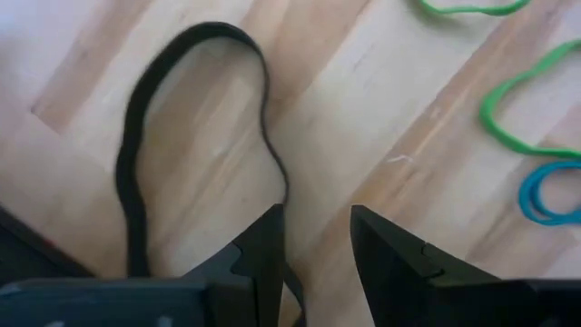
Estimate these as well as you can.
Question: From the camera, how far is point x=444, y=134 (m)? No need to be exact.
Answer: The estimated depth of point x=444, y=134 from the camera is 0.12 m.

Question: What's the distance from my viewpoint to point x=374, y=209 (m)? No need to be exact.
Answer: Point x=374, y=209 has a depth from the camera of 0.13 m.

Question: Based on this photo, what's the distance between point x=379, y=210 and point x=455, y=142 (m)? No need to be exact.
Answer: distance from point x=379, y=210 to point x=455, y=142 is roughly 0.04 m

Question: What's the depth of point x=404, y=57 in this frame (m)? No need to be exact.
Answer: From the viewpoint of this photo, point x=404, y=57 is 0.12 m away.

